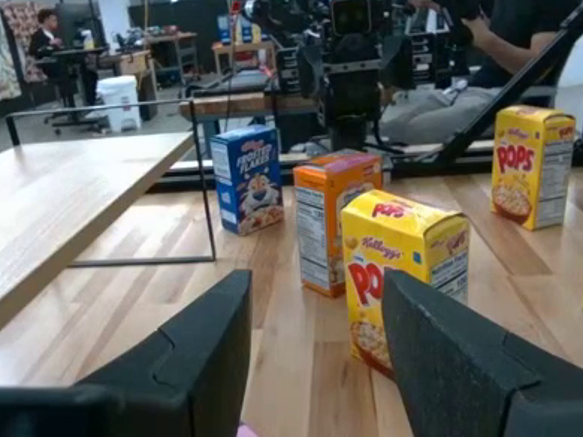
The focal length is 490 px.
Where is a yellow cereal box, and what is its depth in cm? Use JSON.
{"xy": [534, 129], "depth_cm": 50.5}
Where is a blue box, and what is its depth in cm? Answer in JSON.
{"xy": [244, 147], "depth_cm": 57.4}
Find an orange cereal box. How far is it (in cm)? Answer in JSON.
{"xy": [338, 175], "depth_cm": 40.9}
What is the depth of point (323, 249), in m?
0.431
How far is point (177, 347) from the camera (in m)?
0.069
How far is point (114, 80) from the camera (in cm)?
433.1
